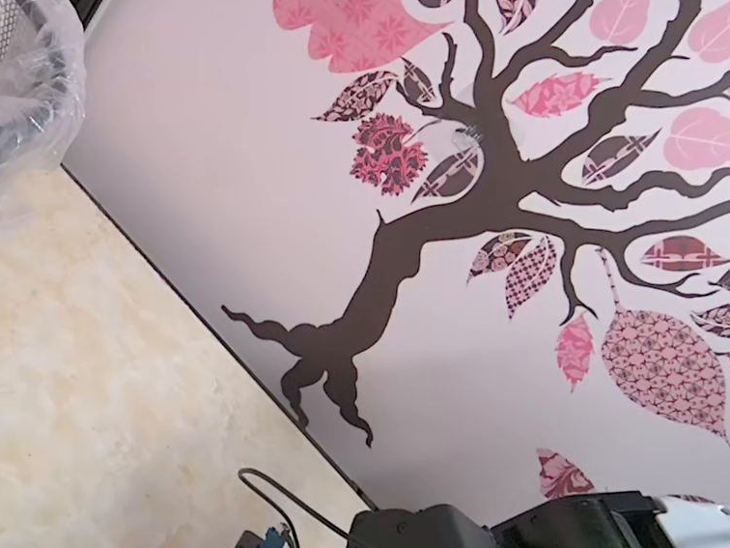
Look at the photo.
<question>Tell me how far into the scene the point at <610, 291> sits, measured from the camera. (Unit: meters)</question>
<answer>About 0.777m.</answer>
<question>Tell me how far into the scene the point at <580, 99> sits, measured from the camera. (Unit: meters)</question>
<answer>About 0.737m.</answer>
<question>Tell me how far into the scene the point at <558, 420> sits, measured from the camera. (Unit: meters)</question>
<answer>About 0.819m.</answer>
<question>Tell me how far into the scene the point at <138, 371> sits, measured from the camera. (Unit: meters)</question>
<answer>About 0.620m.</answer>
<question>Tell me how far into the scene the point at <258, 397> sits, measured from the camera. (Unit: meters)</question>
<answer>About 0.761m.</answer>
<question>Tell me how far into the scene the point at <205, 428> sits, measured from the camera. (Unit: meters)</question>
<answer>About 0.645m.</answer>
